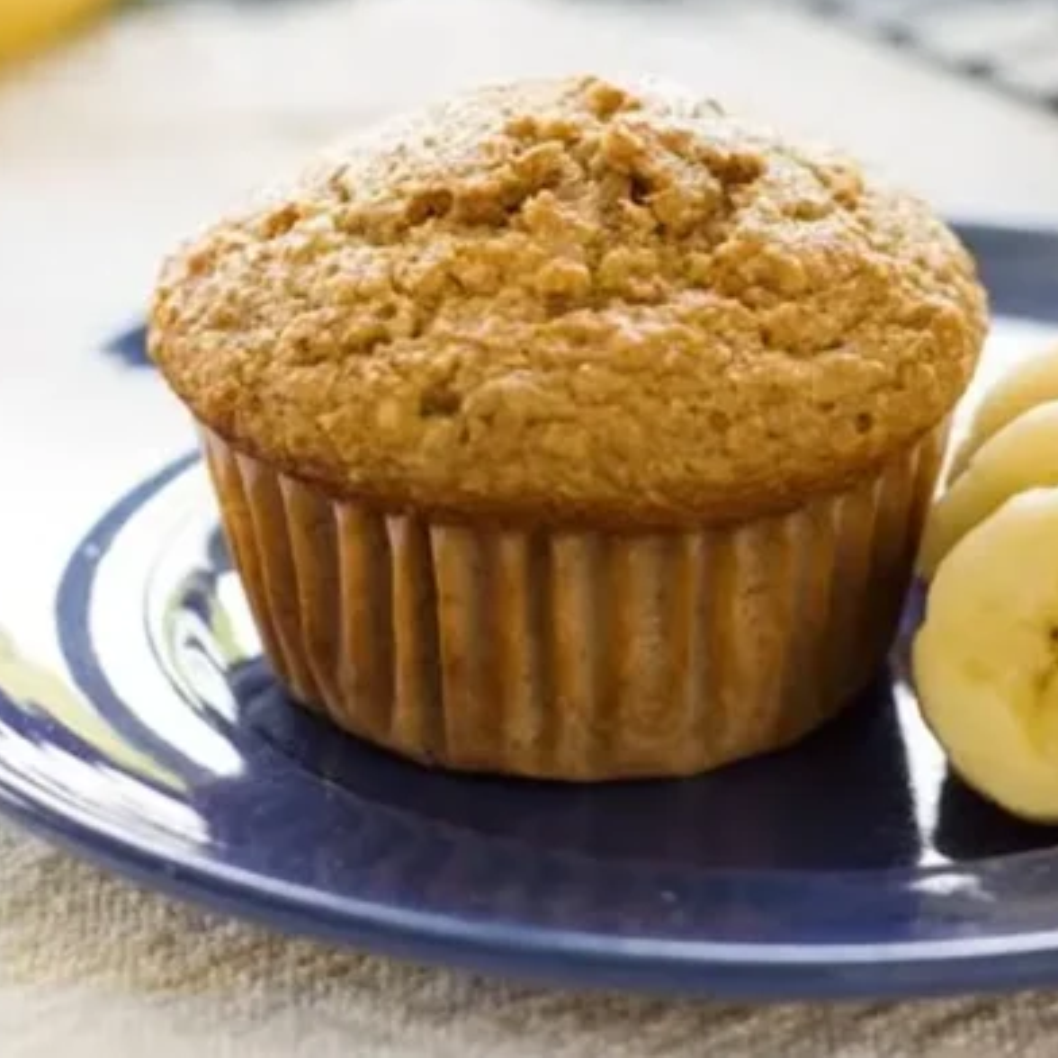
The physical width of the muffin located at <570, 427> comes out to 6.6 cm.
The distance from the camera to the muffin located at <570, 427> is 35.9 cm.
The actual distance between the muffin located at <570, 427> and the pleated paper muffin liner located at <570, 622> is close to 2.1 cm.
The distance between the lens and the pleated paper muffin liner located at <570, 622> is 37.0 cm.
